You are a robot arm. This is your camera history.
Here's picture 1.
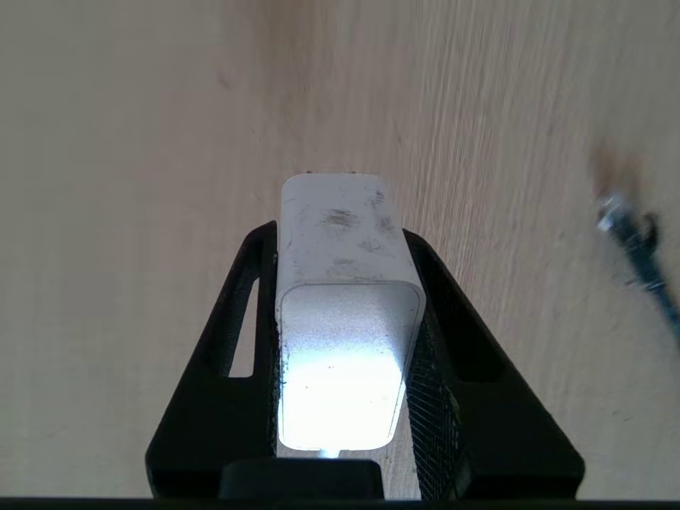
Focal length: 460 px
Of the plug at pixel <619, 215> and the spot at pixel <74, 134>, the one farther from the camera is the plug at pixel <619, 215>.
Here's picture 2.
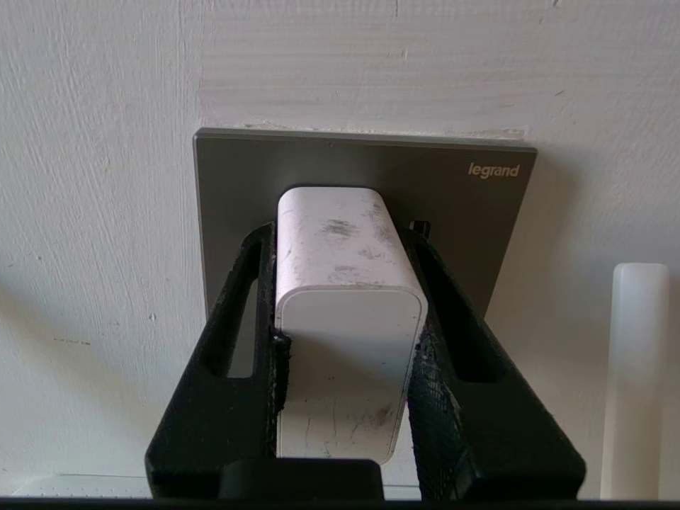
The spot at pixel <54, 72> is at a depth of 11.0 centimeters.
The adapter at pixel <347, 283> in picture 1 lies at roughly 8.8 centimeters from the camera.
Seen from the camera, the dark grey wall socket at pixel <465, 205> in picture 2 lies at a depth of 13.1 centimeters.
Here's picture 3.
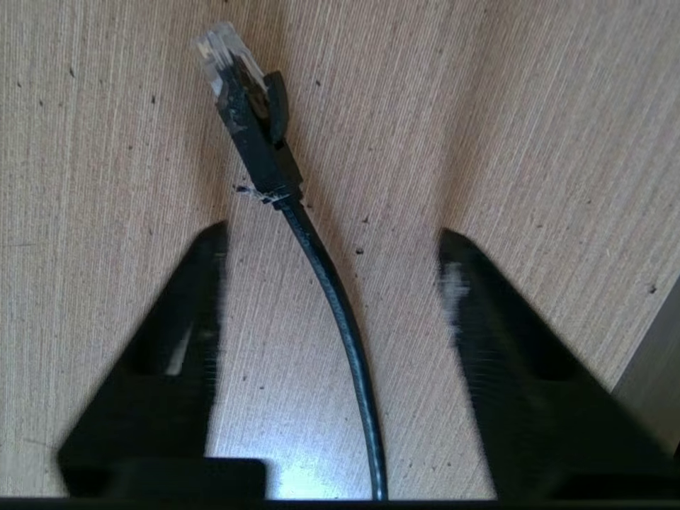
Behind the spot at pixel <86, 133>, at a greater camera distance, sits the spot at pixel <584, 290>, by 3.8 centimeters.
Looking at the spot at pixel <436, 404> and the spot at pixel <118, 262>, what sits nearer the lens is the spot at pixel <118, 262>.
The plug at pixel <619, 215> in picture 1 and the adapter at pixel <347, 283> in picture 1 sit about 16.2 centimeters from each other.
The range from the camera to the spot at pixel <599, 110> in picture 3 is 12.7 centimeters.
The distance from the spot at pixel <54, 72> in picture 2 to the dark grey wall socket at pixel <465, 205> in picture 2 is 11.2 centimeters.
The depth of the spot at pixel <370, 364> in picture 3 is 14.8 centimeters.
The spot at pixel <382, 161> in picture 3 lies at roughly 12.4 centimeters from the camera.
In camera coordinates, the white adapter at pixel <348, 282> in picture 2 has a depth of 8.9 centimeters.
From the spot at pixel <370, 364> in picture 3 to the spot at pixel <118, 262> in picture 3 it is 8.2 centimeters.
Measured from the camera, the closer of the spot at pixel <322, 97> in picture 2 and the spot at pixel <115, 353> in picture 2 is the spot at pixel <322, 97> in picture 2.
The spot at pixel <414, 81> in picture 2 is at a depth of 12.3 centimeters.
